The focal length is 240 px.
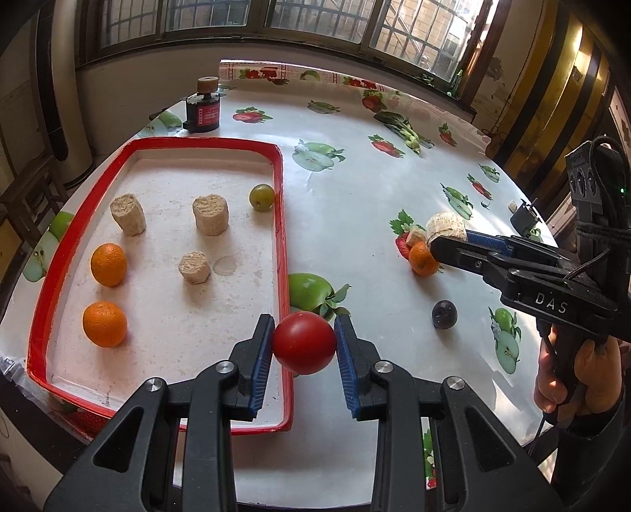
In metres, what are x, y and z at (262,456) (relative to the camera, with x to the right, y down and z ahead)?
(-0.027, 0.130, 0.119)

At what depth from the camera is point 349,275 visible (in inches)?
8.75

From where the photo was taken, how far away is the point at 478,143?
0.612 meters

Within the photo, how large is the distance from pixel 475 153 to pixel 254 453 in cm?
92.5

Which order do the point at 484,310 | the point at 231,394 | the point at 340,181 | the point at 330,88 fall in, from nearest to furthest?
the point at 231,394 → the point at 484,310 → the point at 340,181 → the point at 330,88

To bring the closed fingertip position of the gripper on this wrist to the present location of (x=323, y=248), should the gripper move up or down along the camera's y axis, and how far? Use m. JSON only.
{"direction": "up", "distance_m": 0.045}

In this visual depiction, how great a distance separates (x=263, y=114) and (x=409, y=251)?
1.217 feet

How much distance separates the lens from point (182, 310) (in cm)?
16.7

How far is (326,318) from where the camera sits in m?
0.193

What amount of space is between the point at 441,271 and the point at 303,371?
0.222m

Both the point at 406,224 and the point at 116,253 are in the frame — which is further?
the point at 406,224

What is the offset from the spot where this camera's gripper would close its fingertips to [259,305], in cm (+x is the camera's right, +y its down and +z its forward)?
(-3.4, 0.2, 5.5)

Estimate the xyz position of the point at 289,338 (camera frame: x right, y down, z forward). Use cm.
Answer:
(-0.6, 3.5, 10.2)

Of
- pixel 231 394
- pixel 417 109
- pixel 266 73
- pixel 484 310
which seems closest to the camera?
pixel 231 394

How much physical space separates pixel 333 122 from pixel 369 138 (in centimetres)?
8.4

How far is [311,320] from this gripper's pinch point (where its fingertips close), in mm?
24

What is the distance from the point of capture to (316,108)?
488 mm

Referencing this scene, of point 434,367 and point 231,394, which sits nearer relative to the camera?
point 231,394

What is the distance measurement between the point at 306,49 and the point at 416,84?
642 mm

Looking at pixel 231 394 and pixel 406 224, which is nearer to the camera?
pixel 231 394

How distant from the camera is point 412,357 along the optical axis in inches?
7.23

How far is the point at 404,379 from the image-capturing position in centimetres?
6.8

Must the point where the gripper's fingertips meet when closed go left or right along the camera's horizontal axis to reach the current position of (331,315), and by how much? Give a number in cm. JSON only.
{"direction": "right", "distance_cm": 2.3}

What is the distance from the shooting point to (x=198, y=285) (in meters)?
0.182

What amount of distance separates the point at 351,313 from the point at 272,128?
0.340m

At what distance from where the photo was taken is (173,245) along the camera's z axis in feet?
0.649

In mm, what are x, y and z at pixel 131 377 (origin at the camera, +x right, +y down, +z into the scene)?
(-122, 85, 125)
